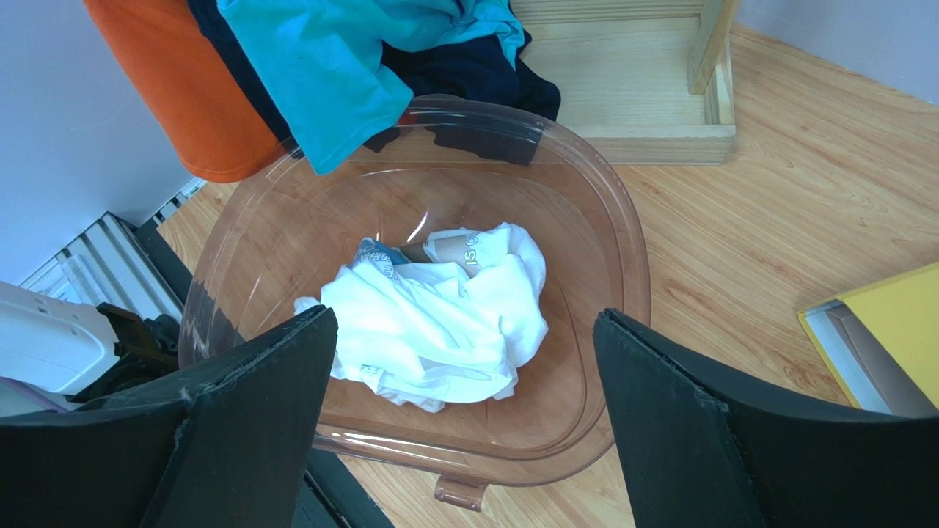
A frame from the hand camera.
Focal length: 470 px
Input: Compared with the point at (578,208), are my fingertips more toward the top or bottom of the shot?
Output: bottom
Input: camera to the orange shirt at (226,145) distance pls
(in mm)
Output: 457 millimetres
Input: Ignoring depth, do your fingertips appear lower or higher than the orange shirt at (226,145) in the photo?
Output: lower
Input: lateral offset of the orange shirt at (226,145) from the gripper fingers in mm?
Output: left 231 millimetres
